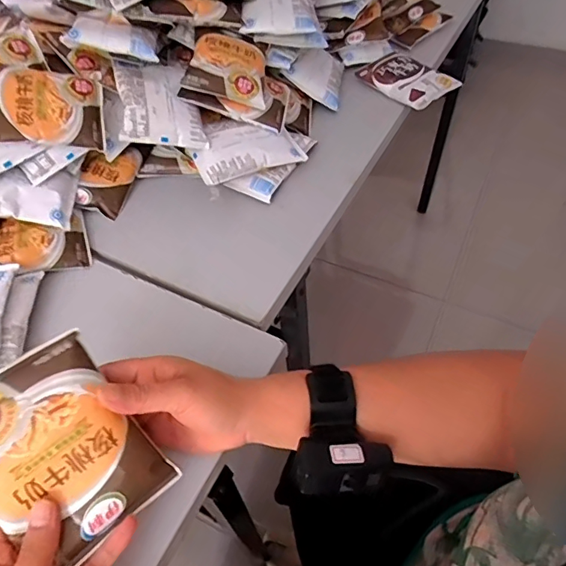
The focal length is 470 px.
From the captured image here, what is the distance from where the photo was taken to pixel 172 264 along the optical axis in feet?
1.686

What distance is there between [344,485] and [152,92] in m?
0.454

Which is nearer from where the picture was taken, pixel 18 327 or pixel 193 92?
pixel 18 327

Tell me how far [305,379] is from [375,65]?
1.772 ft

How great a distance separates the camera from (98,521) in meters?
0.308

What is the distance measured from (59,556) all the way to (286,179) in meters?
0.429

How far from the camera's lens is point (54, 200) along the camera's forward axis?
52.3 centimetres

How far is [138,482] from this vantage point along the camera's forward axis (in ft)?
1.047

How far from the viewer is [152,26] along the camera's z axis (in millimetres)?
567

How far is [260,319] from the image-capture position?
1.519ft

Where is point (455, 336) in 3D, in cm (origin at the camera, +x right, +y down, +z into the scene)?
(54.2, 16.5, 144.8)

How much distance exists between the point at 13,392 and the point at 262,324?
0.727ft

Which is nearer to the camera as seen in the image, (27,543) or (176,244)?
(27,543)

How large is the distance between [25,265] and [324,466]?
14.30 inches

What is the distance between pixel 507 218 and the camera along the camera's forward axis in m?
1.593

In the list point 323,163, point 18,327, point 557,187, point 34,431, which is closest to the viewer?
point 34,431

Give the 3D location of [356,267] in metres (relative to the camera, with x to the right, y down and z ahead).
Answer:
(0.282, -0.062, 1.766)

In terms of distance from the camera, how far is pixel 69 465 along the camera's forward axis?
1.004 feet

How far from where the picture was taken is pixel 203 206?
1.865 ft

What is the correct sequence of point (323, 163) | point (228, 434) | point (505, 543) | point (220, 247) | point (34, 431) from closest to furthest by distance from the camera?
point (505, 543) < point (34, 431) < point (228, 434) < point (220, 247) < point (323, 163)

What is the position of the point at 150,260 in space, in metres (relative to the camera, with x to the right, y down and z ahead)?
(-0.147, -0.026, 0.521)

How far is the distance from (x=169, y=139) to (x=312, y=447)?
1.218 feet
